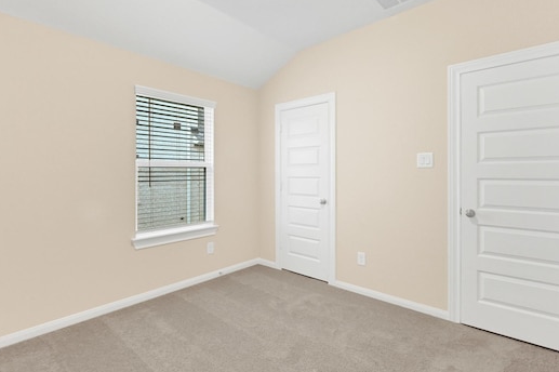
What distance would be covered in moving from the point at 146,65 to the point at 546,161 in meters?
3.46

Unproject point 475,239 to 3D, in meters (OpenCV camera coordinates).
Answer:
(1.57, 0.43, 2.37)

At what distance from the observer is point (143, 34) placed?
268 centimetres

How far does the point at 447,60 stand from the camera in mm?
2445

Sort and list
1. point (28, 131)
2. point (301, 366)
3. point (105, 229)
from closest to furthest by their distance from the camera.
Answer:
point (301, 366)
point (28, 131)
point (105, 229)

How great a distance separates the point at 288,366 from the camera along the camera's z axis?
1.97 metres

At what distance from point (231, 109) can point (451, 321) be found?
3.17m

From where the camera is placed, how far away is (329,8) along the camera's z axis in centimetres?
263

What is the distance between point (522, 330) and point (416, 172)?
1.38m

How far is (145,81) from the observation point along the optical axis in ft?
9.66

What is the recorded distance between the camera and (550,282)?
205cm

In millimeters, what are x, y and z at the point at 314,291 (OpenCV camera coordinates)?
(368, 1107, 3165)

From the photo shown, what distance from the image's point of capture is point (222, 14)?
9.01ft

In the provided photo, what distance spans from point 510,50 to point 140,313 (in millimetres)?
3713

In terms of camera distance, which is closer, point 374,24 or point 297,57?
point 374,24

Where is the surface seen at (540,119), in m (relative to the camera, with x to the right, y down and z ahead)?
(1.84, -0.47, 2.04)

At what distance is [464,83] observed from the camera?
236 centimetres

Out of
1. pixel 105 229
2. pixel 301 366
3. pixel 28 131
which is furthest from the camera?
pixel 105 229

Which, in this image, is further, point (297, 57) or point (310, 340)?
point (297, 57)

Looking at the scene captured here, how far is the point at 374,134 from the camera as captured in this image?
2.93m

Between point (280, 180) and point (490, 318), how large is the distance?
250cm

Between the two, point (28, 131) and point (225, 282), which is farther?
point (225, 282)

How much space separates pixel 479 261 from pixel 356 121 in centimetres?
165
